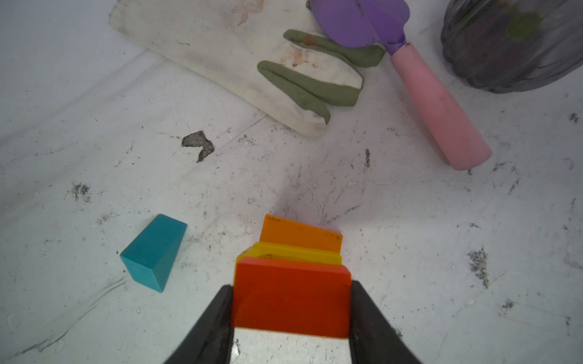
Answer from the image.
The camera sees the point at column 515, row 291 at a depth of 16 cm.
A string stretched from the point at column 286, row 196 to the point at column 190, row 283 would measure 11 cm.
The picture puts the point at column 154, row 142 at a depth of 20 cm.
